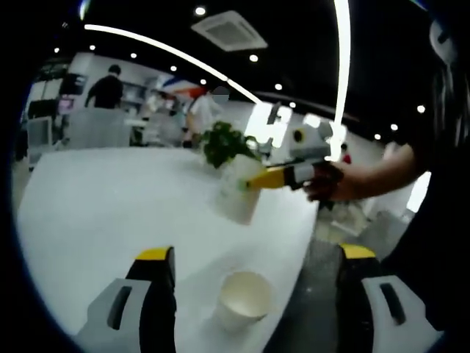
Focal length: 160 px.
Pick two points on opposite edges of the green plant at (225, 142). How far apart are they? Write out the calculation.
True span ≈ 29.9 cm
Edges: (203, 147), (255, 137)
Span in the image = √((255 − 203)² + (147 − 137)²) = 53 px
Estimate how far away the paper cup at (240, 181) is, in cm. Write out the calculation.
True span ≈ 8.4 cm
Edges: (230, 219), (248, 157)
Span in the image = √((248 − 230)² + (219 − 157)²) = 65 px
Depth = focal length × true span / span in the image = 160 × 8.4 / 65 = 20.7 cm
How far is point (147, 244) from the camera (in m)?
0.272
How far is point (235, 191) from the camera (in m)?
0.199
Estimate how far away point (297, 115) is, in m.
4.853
